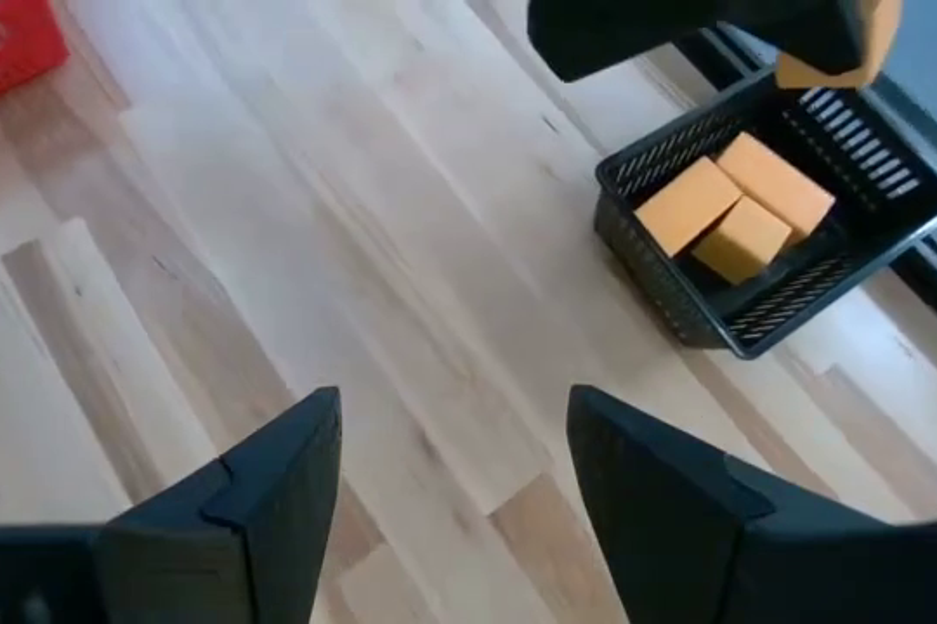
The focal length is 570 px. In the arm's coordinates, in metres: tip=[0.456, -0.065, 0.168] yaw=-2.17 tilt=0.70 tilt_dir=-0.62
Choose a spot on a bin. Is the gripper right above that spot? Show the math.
Bin: at (762, 295)
Going straight down, the gripper lands at: (423, 472)
Offset right in the picture ≈ 0.186 m
Offset up in the picture ≈ 0.096 m
Picture right, in the arm's axes = (cos(yaw), sin(yaw)) = (cos(-2.17), sin(-2.17)) = (-0.564, -0.826)
Picture up, in the arm's axes = (-sin(yaw), cos(yaw)) = (0.826, -0.564)
Move = offset right × picture right + offset up × picture up = 0.186 × (-0.564, -0.826) + 0.096 × (0.826, -0.564) = (-0.026, -0.208) m
Target = tip + move = (0.456, -0.065) + (-0.026, -0.208) = (0.430, -0.273) m
Length of the move = √((-0.026)² + (-0.208)²) = 0.210 m
Lined up (within 0.02 m)? 0.210 ≥ 0.02, so no
